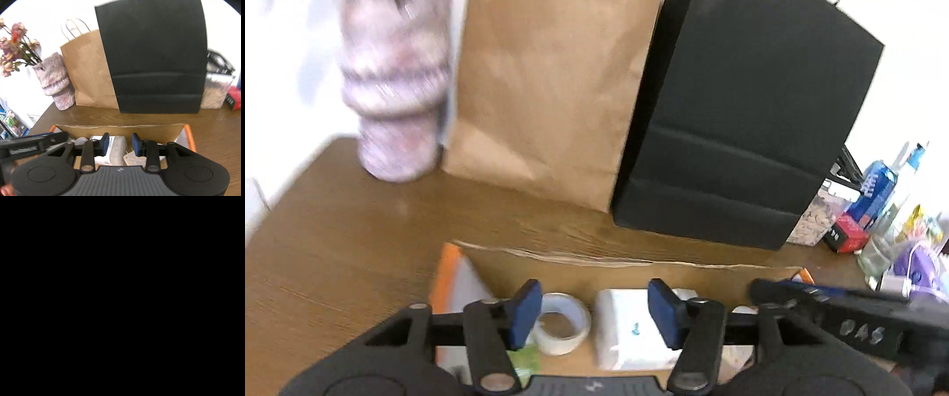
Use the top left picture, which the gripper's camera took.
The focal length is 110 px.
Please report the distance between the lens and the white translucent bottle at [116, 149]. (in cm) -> 21.6 cm
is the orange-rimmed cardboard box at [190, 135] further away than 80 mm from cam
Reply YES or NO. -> YES
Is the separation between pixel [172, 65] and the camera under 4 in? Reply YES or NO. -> NO
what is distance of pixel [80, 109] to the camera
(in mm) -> 433 mm
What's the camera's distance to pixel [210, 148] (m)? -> 0.192 m
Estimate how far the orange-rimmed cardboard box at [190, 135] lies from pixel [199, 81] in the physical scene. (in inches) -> 5.9 in
